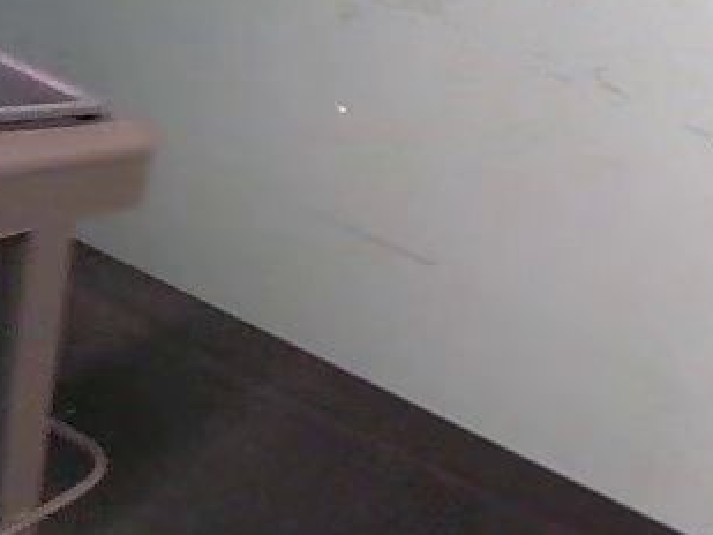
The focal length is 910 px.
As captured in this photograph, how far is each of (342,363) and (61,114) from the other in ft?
2.056

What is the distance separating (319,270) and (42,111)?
61.1 centimetres

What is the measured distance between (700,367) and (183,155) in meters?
0.460

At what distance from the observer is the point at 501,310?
0.719 metres

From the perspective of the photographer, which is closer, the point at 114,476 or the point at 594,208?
the point at 114,476

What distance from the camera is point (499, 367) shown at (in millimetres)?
732

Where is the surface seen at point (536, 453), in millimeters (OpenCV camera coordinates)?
(149, 154, 736)

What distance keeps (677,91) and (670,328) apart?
0.173 m

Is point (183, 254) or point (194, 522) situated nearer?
point (194, 522)

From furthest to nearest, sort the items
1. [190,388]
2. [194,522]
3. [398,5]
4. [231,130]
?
[231,130] > [398,5] > [190,388] > [194,522]

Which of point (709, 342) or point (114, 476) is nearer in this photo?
point (114, 476)

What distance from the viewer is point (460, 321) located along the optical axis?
29.01 inches

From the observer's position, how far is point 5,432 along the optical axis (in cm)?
18.2

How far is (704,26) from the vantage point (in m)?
0.605

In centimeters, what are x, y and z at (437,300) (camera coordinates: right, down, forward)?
(6.6, 2.7, 74.1)

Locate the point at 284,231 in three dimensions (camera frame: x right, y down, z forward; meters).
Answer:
(-0.058, -0.029, 0.785)

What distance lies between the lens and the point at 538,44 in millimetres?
657

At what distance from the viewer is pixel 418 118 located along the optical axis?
0.709 metres

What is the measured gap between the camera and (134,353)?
413 millimetres

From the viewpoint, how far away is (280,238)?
0.788m

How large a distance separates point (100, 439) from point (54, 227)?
20.3 centimetres

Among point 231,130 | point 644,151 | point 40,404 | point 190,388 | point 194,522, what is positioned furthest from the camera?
point 231,130

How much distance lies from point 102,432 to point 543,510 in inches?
7.33
